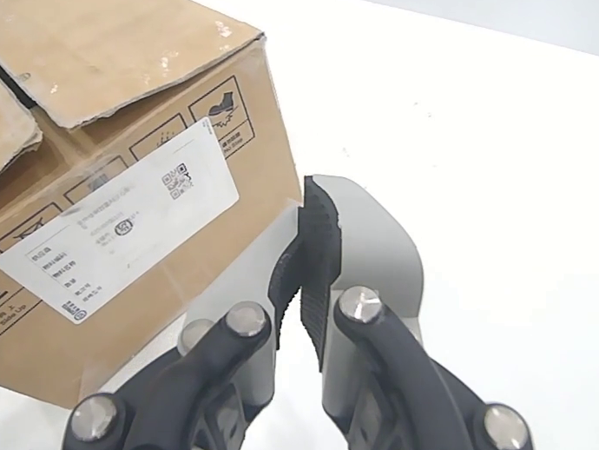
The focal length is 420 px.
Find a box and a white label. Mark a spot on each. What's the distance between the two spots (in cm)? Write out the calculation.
Box: pixel (13, 235), depth ≈ 19.4 cm
White label: pixel (86, 254), depth ≈ 22.9 cm
Offset across the image ≈ 2.1 cm
Depth offset = 22.9 − 19.4 = 3.5 cm
Distance = √(offset across the image² + depth offset²) = √(2.1² + 3.5²) = 4.1 cm
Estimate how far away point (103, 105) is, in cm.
20.5
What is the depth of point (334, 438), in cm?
25.1
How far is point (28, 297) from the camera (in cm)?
21.8
